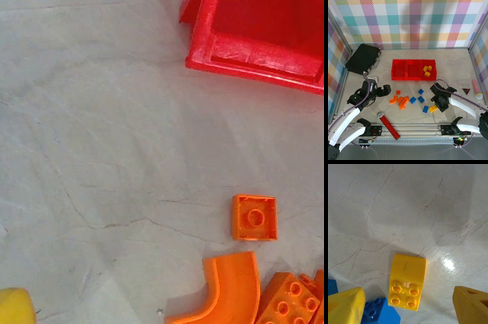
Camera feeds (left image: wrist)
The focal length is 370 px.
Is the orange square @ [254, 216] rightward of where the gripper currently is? Yes
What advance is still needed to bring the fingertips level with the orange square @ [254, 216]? 6.2 inches
